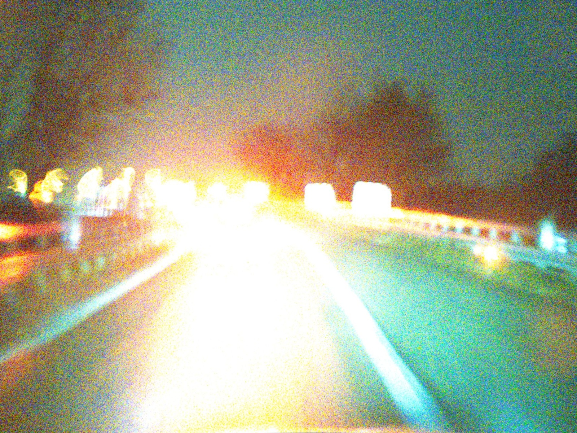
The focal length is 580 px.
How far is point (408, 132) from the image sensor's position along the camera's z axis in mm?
36612

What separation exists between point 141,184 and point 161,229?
166ft

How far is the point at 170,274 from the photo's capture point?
12881 mm

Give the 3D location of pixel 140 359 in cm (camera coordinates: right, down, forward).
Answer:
(-151, 139, 601)

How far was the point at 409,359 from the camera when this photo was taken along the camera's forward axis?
5990mm

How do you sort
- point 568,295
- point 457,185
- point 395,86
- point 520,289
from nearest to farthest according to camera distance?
point 568,295
point 520,289
point 395,86
point 457,185

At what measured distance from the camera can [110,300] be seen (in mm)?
9656

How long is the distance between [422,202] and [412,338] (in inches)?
976

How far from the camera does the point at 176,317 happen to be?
8115mm

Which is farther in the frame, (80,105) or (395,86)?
(395,86)

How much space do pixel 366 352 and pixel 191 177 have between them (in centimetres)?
6361

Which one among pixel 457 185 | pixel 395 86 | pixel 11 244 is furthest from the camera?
pixel 457 185

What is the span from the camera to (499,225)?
14.6 m

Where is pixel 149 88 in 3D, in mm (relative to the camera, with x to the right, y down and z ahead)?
(-6012, -5289, 25452)

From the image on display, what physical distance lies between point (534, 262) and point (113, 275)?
28.8ft

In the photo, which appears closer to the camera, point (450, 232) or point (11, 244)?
point (11, 244)

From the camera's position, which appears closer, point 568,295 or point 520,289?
point 568,295

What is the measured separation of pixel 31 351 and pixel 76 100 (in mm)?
21513

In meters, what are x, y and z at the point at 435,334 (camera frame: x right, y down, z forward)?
(1.81, 1.39, 7.10)

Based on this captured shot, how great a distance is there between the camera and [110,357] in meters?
6.04

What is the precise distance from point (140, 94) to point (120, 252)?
1093 centimetres

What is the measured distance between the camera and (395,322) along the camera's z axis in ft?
25.3

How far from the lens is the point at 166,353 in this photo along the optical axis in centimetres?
621
